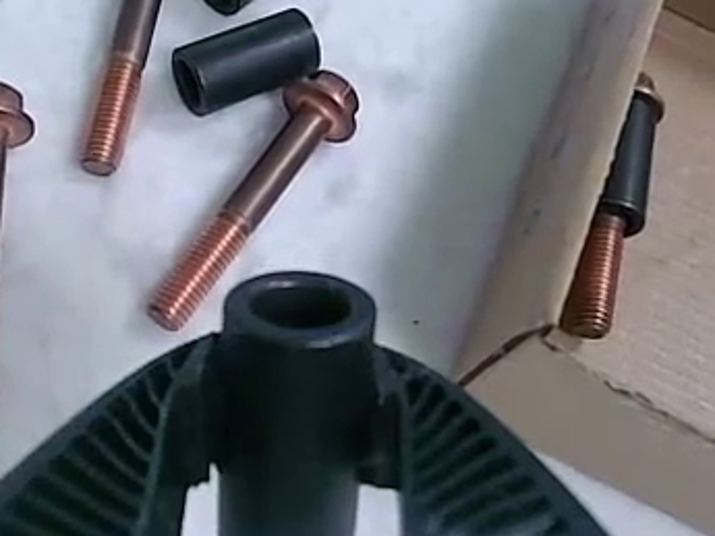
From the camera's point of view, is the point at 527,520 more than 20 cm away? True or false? False
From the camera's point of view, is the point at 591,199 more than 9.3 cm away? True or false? True
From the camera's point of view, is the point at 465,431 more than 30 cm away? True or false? False
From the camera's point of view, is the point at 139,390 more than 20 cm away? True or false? False
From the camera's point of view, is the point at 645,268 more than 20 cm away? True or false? True
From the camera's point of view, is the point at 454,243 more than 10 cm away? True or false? True
